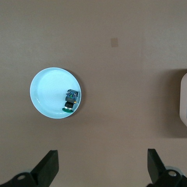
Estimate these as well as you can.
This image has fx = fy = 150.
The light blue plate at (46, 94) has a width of one hundred eighty-four millimetres.
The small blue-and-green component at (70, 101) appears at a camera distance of five hundred twenty-six millimetres.
